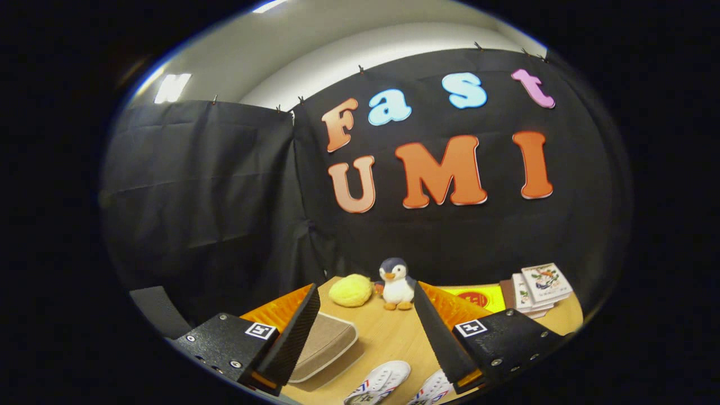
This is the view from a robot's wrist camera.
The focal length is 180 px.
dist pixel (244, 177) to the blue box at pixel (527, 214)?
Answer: This photo doesn't show any blue box.
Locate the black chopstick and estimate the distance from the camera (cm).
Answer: I don't see a black chopstick.
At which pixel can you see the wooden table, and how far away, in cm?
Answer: (388, 337), 42.0 cm
